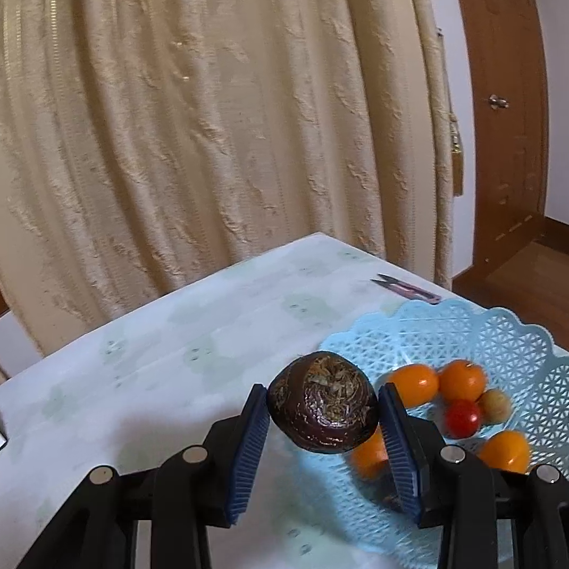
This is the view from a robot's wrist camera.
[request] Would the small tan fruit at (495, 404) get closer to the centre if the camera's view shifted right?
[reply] Yes
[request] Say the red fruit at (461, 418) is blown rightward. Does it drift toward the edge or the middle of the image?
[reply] The edge
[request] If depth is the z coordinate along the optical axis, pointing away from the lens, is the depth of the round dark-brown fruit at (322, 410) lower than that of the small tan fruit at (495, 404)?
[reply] Yes
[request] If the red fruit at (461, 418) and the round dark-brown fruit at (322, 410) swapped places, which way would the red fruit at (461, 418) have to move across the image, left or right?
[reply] Left
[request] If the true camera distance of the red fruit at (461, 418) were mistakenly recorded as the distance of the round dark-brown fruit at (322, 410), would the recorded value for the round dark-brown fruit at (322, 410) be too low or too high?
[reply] Too high
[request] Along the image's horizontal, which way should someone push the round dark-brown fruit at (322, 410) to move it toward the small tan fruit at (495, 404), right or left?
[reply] Right
